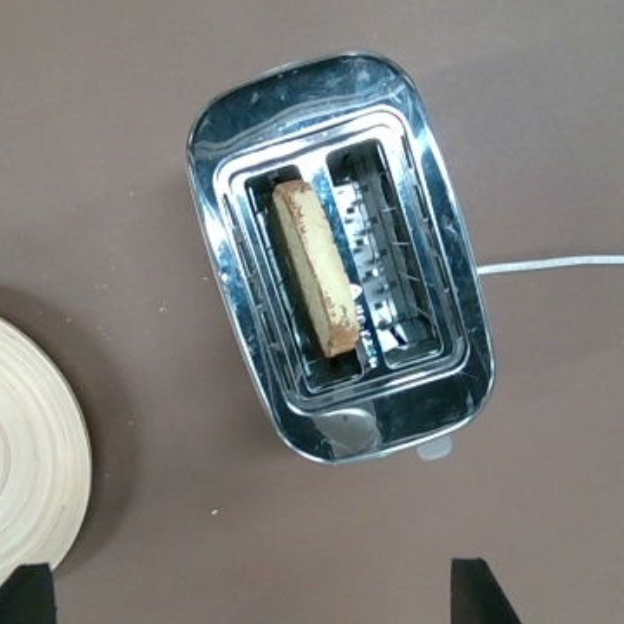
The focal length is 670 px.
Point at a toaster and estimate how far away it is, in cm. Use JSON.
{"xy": [385, 418], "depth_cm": 42.6}
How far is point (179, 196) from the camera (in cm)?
58.5
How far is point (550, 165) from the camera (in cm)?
57.1
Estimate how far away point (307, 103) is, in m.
0.394
